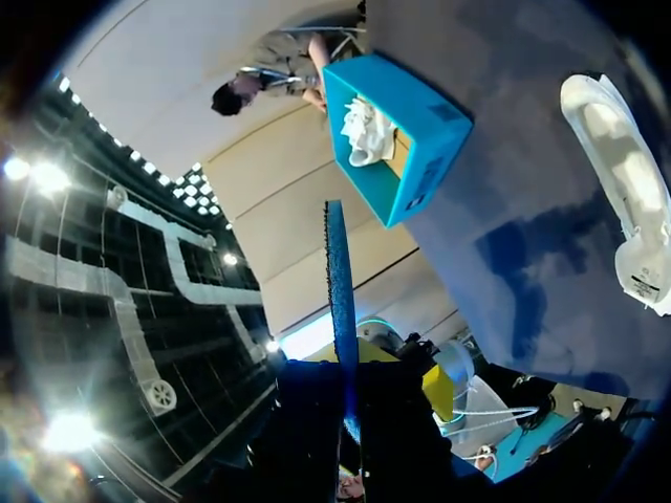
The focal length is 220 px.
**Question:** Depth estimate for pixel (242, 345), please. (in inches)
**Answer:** 204.4 inches.

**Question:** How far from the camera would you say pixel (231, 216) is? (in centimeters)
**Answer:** 224.2 centimeters.

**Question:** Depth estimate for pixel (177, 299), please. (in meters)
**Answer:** 3.732 meters.

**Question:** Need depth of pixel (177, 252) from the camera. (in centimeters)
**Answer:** 403.9 centimeters.

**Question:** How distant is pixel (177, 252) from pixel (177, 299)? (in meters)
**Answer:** 1.121 meters.

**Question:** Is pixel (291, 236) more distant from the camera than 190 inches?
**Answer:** No.

